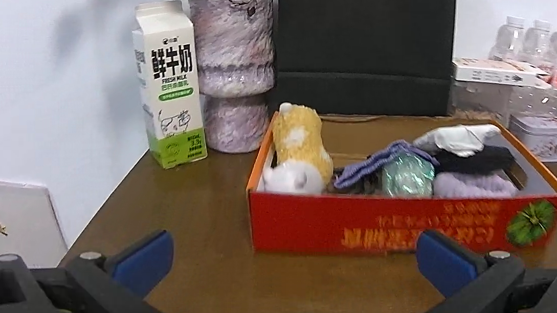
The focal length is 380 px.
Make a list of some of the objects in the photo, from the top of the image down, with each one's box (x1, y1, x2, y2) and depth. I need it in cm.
milk carton: [133, 1, 207, 168]; 47.4 cm
clear plastic bottle: [489, 16, 524, 60]; 58.3 cm
clear plastic bottle: [516, 20, 552, 73]; 59.0 cm
yellow plush toy: [263, 103, 333, 194]; 39.2 cm
purple cloth: [334, 140, 438, 189]; 41.0 cm

